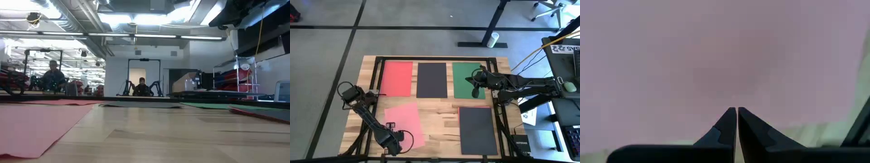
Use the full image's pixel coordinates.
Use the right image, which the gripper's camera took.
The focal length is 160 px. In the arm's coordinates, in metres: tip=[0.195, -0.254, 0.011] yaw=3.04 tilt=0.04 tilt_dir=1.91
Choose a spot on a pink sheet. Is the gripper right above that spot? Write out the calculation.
Pink sheet: at (706, 56)
Going straight down, the gripper lands at: (729, 98)
Error right in the picture ≈ -0.018 m
Error up in the picture ≈ 0.036 m
Picture right, in the arm's axes = (cos(yaw), sin(yaw)) = (cos(3.04), sin(3.04)) = (-0.995, 0.101)
Picture up, in the arm's axes = (-sin(yaw), cos(yaw)) = (-0.101, -0.995)
Move = error right × picture right + error up × picture up = -0.018 × (-0.995, 0.101) + 0.036 × (-0.101, -0.995) = (0.014, -0.038) m
New position = tip + move = (0.195, -0.254) + (0.014, -0.038) = (0.209, -0.292) m
Length of the move = √(0.014² + (-0.038)²) = 0.040 m
Lined up (within 0.02 m)? 0.040 ≥ 0.02, so no
